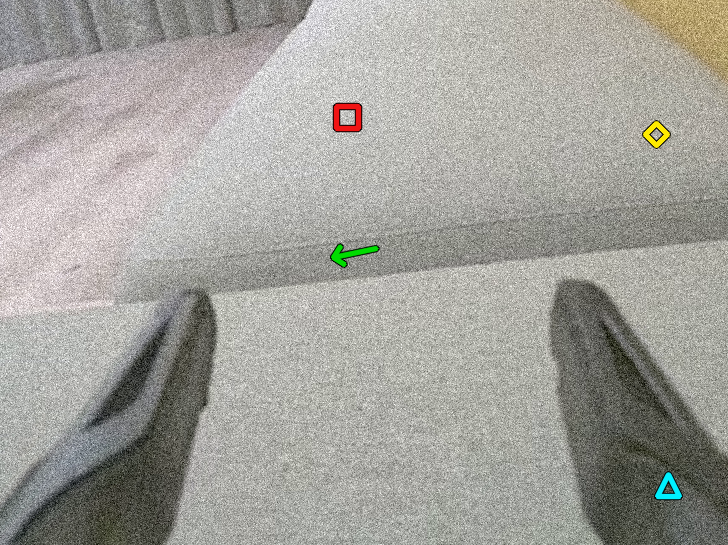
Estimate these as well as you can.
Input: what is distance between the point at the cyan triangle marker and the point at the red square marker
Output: 71.7cm
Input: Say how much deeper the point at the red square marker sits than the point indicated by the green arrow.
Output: 15.7cm
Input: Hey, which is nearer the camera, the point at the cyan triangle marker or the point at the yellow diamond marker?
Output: the point at the cyan triangle marker
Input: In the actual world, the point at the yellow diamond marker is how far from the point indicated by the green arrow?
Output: 27.0cm
